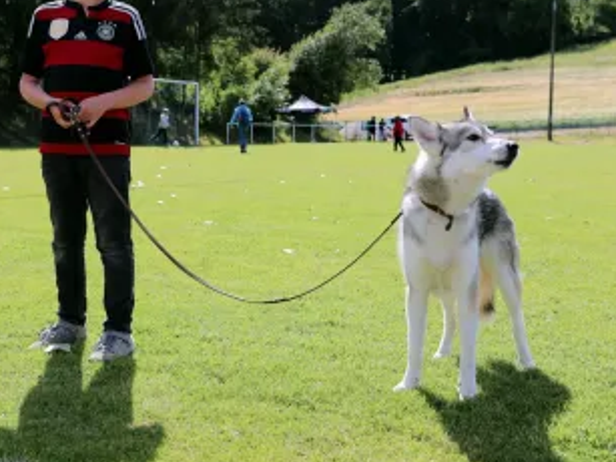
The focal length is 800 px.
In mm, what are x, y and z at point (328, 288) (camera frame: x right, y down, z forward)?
(182, 500, 7048)

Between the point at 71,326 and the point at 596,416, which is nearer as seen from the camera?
the point at 596,416

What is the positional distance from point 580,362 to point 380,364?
1.28 metres

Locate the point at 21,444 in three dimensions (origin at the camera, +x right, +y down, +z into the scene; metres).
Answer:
(-1.30, 0.97, 3.77)

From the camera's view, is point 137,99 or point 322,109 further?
point 322,109

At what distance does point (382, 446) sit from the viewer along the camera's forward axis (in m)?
3.73

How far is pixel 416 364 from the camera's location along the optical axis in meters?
4.53

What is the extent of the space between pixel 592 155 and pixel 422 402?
30.8 meters

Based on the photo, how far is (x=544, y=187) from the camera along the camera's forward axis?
1702 cm

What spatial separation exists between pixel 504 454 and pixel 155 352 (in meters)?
2.44

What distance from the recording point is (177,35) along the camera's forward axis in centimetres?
4492

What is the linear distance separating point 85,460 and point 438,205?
217 cm

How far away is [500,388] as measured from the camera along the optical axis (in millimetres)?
4570

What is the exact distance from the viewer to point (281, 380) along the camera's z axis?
4.61 metres

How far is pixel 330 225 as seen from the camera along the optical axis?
35.6ft

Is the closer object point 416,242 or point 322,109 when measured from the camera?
point 416,242

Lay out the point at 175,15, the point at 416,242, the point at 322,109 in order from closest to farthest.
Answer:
the point at 416,242 → the point at 175,15 → the point at 322,109

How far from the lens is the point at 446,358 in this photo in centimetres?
512

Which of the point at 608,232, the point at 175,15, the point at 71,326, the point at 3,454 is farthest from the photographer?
the point at 175,15

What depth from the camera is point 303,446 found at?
3744mm

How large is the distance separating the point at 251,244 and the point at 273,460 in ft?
19.2

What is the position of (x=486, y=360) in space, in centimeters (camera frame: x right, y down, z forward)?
(116, 84, 516)

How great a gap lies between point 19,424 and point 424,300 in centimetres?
219
